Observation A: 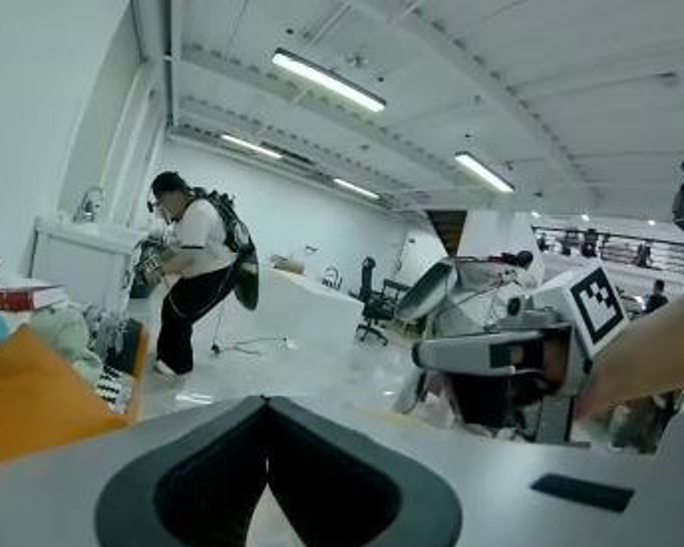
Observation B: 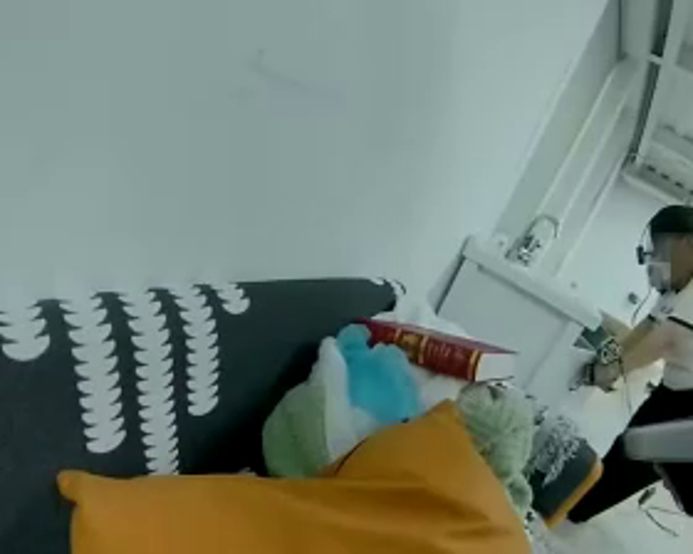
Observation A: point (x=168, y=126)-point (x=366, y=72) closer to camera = Point (x=366, y=72)
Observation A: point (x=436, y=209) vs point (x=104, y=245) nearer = Point (x=104, y=245)
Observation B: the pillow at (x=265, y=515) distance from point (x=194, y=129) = 42 centimetres
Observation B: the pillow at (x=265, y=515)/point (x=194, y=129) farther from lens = Point (x=194, y=129)
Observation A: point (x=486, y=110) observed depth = 290 centimetres
